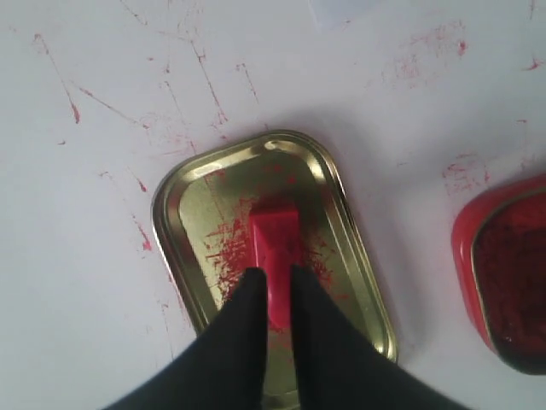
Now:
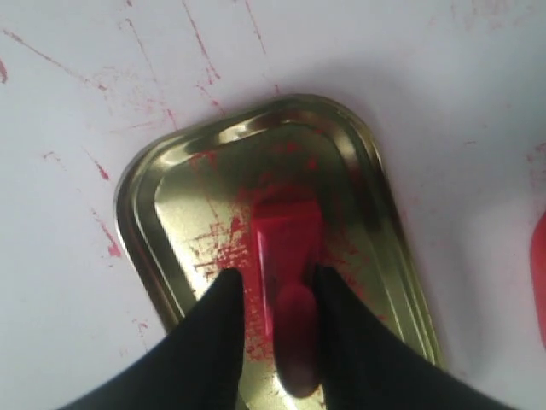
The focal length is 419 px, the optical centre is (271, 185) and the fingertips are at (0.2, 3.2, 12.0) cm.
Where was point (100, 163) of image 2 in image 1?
[140, 180]
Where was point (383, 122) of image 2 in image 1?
[340, 150]
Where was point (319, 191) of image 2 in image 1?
[297, 200]
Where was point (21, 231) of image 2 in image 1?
[78, 231]
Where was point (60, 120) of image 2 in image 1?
[114, 149]
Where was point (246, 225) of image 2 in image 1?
[245, 225]
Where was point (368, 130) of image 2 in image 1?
[330, 155]
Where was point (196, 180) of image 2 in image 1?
[209, 192]
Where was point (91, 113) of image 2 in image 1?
[137, 144]
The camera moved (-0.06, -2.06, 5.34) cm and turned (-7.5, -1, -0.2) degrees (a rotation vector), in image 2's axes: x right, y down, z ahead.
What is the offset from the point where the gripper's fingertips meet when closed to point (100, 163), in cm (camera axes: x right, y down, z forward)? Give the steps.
In image 1: (140, 180)
Lens distortion: small
Without the rotation = (140, 180) rotated by (7.5, 1, 0.2) degrees = (147, 124)
Shift in x = 147 - 100 = 47 px
Pixels from centre = 147 - 271 = -124 px
Depth = (focal length * move right - pixels from centre * move ahead) / shift = (419 * (-0.06) - (-124) * 5.34) / 47 = (-25.14 - (-662.16)) / 47 = 637.02 / 47 = 13.6 cm
Right of the camera = (x - centre x) * depth / focal length = (100 - 271) * 13.6 / 419 = -5.6 cm
Down from the camera = (y - centre y) * depth / focal length = (163 - 185) * 13.6 / 419 = -0.7 cm
Offset = (right, down, depth) - fingertips = (-5.6, -0.7, 13.6) - (0.2, 3.2, 12.0) = (-5.8, -3.9, 1.6) cm
Would closing now pinch that exact spot? no
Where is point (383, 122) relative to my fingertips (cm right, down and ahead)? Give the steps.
In image 1: (340, 150)
Lens distortion: small
Without the rotation = (340, 150) rotated by (7.5, 1, 0.2) degrees = (349, 94)
Shift in x = 349 - 383 = -34 px
Pixels from centre = 349 - 271 = 78 px
Depth = (focal length * move right - pixels from centre * move ahead) / shift = (419 * (-0.06) - 78 * 5.34) / (-34) = (-25.14 - 416.52) / (-34) = -441.66 / (-34) = 13.0 cm
Right of the camera = (x - centre x) * depth / focal length = (383 - 271) * 13.0 / 419 = 3.5 cm
Down from the camera = (y - centre y) * depth / focal length = (122 - 185) * 13.0 / 419 = -2.0 cm
Offset = (right, down, depth) - fingertips = (3.5, -2.0, 13.0) - (0.2, 3.2, 12.0) = (3.3, -5.2, 1.0) cm
Would closing now pinch that exact spot? no
